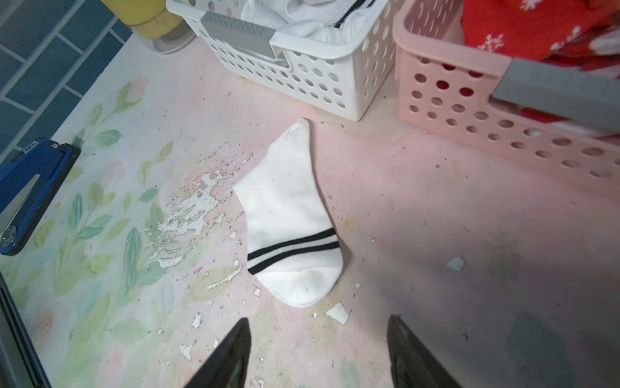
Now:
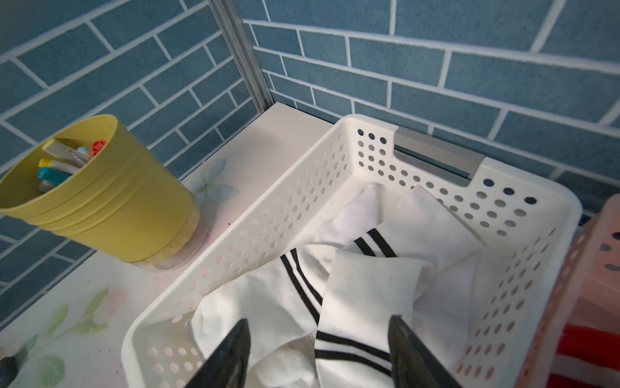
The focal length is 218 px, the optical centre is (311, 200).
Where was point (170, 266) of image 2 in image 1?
[181, 39]
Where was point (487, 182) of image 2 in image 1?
out of view
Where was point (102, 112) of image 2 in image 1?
out of view
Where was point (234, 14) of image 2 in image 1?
out of view
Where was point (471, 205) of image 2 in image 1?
out of view
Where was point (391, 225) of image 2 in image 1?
out of view
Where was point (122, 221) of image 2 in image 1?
out of view
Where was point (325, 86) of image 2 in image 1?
out of view
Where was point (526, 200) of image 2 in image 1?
out of view
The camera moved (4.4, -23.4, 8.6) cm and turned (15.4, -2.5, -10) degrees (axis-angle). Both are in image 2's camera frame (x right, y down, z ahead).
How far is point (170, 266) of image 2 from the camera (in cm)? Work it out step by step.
Same point in image 1: (181, 39)
Lens distortion: small, but non-square pixels can throw off triangulation
Depth by eye: about 28.5 cm
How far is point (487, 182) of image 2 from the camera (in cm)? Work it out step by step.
Same point in image 1: out of view, so can't triangulate
Depth by eye: about 19.1 cm
